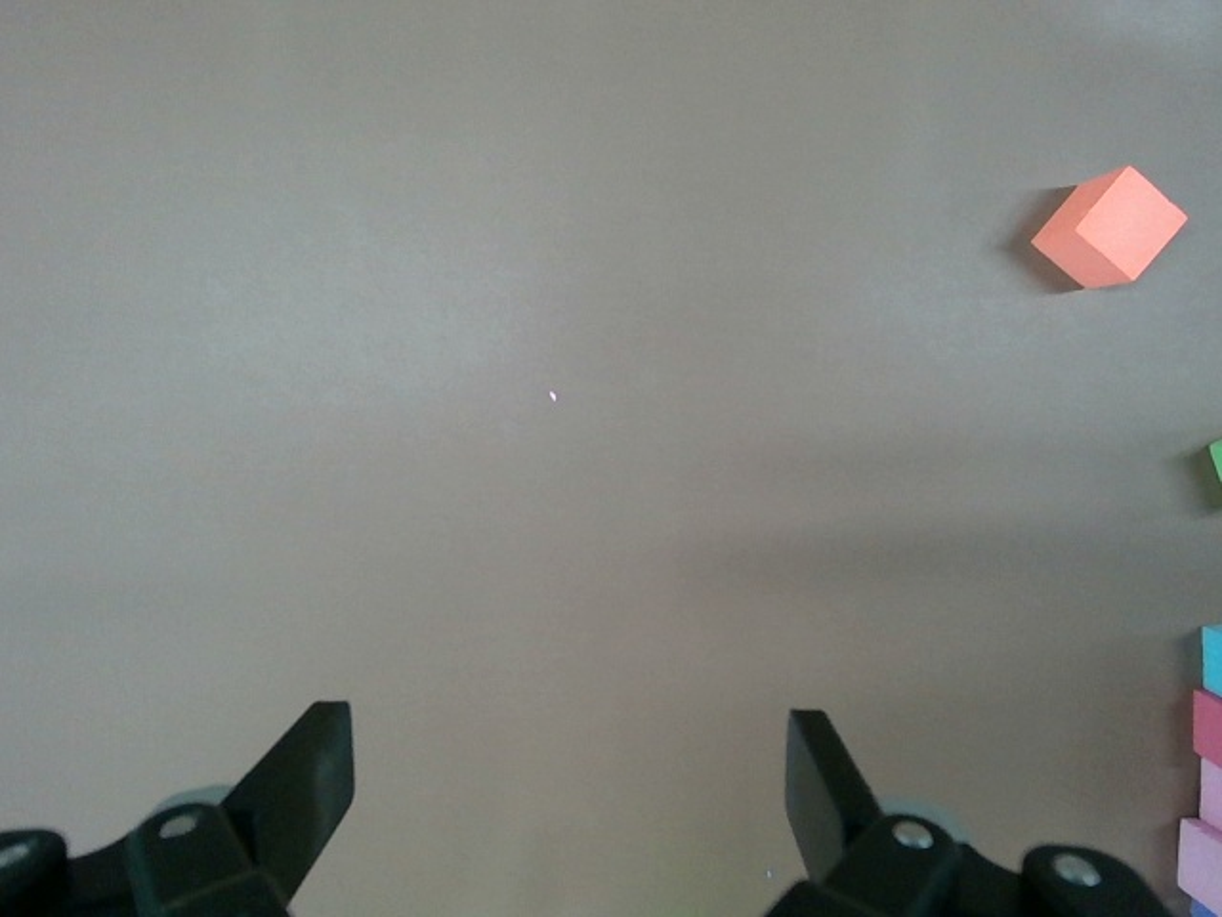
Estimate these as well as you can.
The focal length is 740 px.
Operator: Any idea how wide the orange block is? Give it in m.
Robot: 0.080m.
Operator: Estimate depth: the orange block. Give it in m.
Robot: 0.551m.
